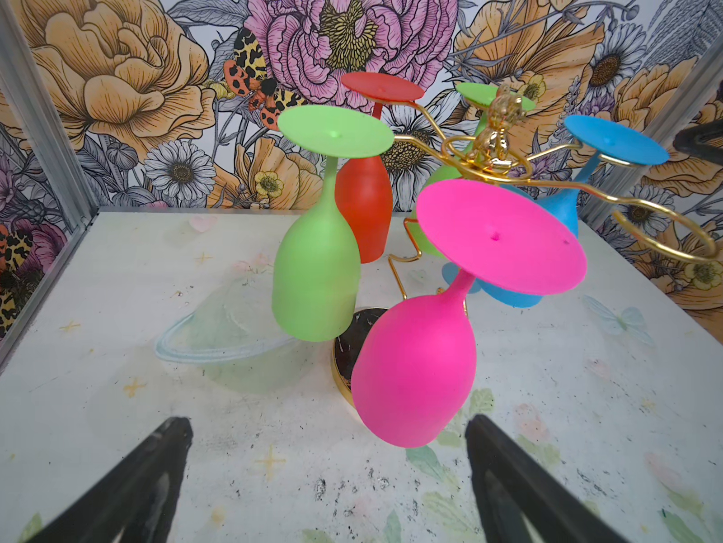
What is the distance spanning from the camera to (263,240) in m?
0.561

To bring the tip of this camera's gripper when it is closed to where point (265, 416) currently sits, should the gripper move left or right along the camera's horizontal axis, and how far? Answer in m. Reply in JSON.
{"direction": "left", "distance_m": 0.105}

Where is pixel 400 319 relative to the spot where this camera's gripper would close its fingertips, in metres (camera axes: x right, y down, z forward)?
(0.035, -0.019, 0.109)

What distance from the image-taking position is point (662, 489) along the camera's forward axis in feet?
1.356

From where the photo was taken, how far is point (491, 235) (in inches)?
6.03

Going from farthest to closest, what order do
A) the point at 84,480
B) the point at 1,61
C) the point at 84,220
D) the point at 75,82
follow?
1. the point at 84,220
2. the point at 75,82
3. the point at 1,61
4. the point at 84,480

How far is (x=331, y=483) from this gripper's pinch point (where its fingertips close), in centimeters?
28.8

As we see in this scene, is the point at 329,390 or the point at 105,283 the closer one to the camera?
the point at 329,390

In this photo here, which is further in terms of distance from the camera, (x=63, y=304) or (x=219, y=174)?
(x=219, y=174)

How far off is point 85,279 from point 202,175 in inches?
10.34

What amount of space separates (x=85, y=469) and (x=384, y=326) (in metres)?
0.338

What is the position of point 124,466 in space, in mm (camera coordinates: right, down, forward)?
(-55, 42, 66)

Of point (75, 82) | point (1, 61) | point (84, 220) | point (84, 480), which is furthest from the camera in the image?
point (84, 220)

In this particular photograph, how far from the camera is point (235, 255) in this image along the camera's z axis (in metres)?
0.520

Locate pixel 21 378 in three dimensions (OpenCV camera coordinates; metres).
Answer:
(-0.400, 0.119, 0.320)

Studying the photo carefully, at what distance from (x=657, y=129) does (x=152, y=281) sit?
1.063 m

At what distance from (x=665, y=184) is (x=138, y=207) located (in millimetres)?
1145

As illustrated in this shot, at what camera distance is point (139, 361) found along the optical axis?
364 mm

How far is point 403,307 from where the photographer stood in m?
0.208

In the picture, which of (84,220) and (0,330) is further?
(84,220)

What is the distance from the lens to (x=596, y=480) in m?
0.401

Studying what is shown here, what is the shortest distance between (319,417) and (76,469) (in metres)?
0.252

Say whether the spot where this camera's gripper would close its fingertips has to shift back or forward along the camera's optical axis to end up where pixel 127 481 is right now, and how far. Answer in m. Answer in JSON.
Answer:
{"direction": "back", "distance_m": 0.032}

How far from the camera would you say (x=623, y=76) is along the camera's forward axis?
651 millimetres

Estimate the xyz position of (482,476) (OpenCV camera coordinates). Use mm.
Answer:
(35, 56, 96)

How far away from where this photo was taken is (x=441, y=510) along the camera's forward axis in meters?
0.341

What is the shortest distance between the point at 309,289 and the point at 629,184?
0.914 m
